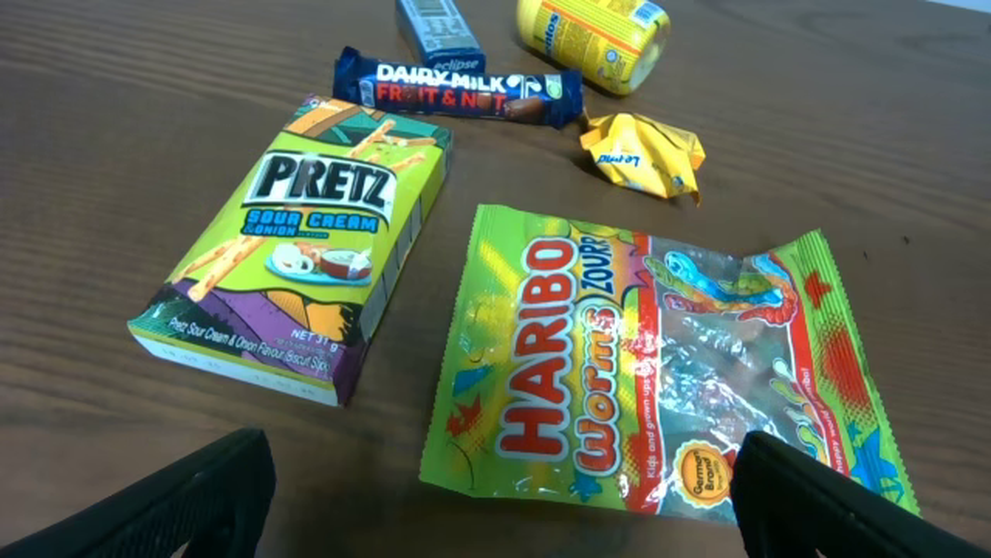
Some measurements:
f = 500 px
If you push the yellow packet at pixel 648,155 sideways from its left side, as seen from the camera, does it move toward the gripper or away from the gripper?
Away from the gripper.
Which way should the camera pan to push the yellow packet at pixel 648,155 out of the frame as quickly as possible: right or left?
Left.
